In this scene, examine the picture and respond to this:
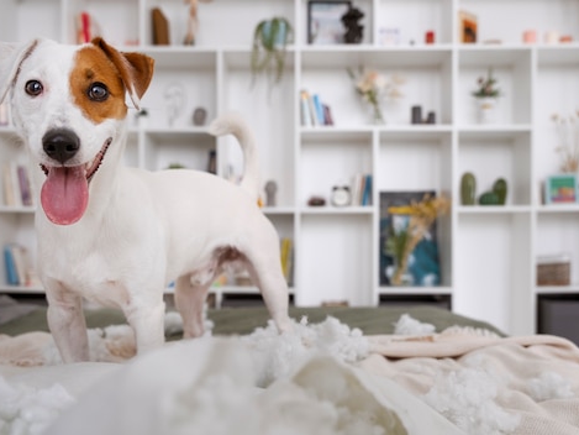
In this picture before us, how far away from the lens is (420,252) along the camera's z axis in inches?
137

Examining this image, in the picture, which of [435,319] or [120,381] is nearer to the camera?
[120,381]

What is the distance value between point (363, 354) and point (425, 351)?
0.52 ft

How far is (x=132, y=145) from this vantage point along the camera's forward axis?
11.4 ft

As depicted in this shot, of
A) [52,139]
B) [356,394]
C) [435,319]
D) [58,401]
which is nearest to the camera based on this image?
[356,394]

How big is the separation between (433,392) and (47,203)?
59 cm

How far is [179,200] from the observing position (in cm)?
114

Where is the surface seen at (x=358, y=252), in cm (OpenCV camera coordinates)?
(41, 21, 361)

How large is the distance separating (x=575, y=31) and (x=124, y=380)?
385cm

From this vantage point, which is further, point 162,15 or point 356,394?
point 162,15

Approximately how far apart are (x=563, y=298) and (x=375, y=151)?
52.5 inches

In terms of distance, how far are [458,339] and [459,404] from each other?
0.66 metres

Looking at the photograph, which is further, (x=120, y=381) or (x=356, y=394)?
(x=356, y=394)

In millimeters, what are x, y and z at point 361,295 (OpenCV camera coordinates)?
(426, 466, 3621)

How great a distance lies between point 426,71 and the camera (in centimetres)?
358

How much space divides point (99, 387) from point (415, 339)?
1.20 metres

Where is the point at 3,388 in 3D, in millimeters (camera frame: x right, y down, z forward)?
(-253, 151, 538)

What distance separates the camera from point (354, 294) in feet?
11.9

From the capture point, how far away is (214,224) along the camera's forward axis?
4.02 ft

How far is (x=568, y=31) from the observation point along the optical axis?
3.55 m

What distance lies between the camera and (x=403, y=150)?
3605 millimetres

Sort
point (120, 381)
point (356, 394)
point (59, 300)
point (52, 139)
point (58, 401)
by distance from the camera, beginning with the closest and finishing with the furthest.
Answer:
point (120, 381), point (356, 394), point (58, 401), point (52, 139), point (59, 300)

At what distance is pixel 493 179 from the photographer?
3.59 metres
